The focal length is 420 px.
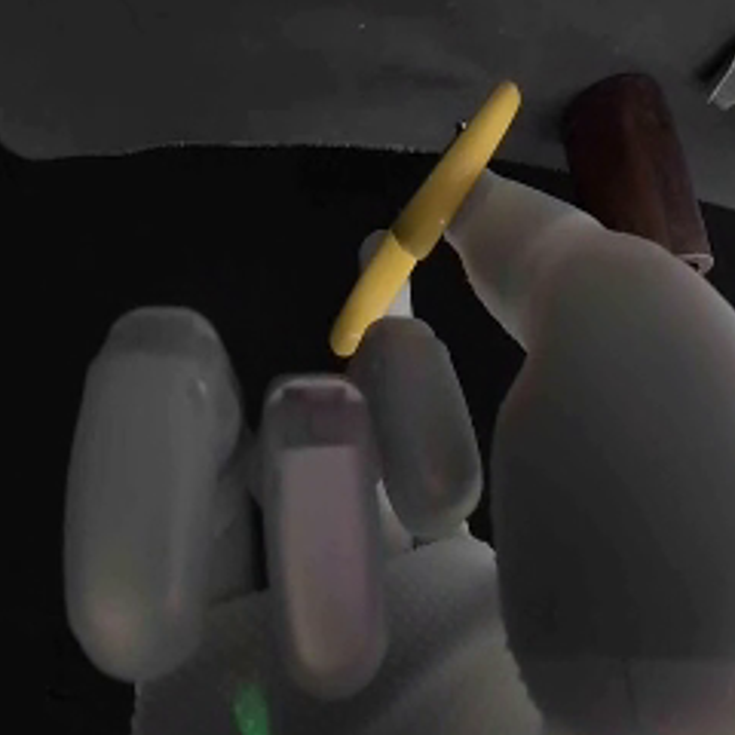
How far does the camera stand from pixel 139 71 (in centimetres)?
20.1

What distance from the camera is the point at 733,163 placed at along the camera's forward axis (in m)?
0.270

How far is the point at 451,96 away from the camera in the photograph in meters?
0.235

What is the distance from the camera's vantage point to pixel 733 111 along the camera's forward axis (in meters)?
0.210

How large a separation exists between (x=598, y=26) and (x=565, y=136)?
0.080 metres

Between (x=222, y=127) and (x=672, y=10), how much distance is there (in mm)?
284

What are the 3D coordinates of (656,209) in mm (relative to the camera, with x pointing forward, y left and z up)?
(188, -163, 73)

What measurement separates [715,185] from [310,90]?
15.98 inches

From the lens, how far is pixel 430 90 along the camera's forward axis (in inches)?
9.13

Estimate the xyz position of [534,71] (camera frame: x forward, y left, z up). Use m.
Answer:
(0.212, -0.096, 0.147)

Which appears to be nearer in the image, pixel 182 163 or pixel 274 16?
pixel 274 16

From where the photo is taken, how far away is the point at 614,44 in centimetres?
18.3

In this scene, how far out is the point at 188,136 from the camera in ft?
0.836

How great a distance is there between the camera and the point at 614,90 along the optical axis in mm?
204

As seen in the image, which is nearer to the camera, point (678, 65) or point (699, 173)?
point (678, 65)

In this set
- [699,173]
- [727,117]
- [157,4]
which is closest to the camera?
[157,4]

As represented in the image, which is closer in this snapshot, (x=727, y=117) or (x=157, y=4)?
(x=157, y=4)

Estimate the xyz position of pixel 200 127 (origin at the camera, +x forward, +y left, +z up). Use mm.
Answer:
(248, 115, 122)

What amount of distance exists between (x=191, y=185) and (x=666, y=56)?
1.078ft

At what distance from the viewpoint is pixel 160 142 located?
255 mm

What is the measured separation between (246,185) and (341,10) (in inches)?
5.00

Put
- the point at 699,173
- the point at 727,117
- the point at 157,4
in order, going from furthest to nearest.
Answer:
the point at 699,173
the point at 727,117
the point at 157,4

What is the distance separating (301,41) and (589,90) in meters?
0.183
